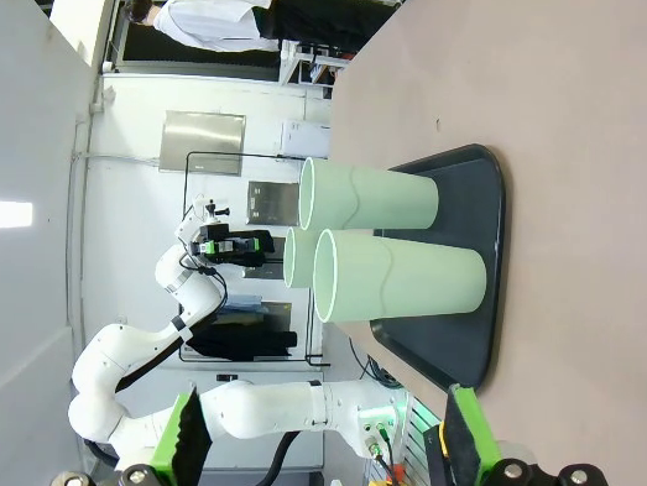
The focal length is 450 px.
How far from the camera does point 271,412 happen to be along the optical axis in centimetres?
84.2

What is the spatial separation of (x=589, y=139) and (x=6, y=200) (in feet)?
11.33

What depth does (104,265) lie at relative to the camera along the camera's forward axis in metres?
4.03

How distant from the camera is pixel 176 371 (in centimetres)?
414.9

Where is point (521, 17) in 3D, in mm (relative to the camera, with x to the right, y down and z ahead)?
(190, -221, 369)

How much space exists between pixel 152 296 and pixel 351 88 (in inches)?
145.34

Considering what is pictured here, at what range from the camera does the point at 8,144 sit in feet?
8.62

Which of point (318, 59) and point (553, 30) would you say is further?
point (318, 59)

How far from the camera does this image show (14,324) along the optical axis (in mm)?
2797

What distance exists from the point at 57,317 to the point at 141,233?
1142 mm

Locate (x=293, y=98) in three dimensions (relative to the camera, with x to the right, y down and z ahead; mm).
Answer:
(-286, -1417, 4237)

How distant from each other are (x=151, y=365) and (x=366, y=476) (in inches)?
25.43

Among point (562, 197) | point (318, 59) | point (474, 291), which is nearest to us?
point (562, 197)

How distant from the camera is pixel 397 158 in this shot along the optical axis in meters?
0.68

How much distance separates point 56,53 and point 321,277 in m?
3.89

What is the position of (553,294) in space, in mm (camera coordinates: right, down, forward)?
(186, 39, 329)

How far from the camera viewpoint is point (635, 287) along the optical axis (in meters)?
0.25

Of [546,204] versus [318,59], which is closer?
[546,204]

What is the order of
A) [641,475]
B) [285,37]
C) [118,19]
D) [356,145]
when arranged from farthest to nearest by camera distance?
[118,19] → [285,37] → [356,145] → [641,475]

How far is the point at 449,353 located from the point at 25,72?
3565 mm

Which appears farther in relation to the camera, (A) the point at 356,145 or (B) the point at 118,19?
(B) the point at 118,19

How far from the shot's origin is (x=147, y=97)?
405.1 cm

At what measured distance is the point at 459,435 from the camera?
11.7 cm
